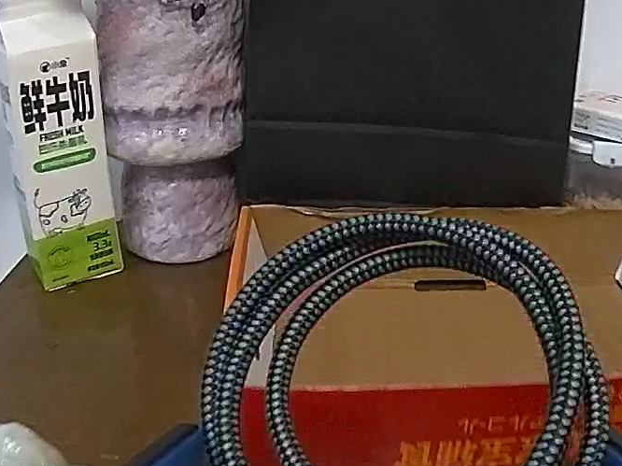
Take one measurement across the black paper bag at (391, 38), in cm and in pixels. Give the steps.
Real span ~ 25.0 cm
Edges: (247, 30), (578, 50)
Apparent span = sqrt((578 - 247)**2 + (50 - 30)**2) = 332 px
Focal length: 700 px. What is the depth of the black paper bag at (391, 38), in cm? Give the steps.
Distance = focal length * real span / apparent span = 700 * 25.0 / 332 = 52.7 cm
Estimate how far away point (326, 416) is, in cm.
33.0
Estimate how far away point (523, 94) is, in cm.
51.8
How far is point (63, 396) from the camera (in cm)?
40.8
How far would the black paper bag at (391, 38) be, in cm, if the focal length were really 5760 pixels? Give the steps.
Distance = focal length * real span / apparent span = 5760 * 25.0 / 332 = 433.7 cm
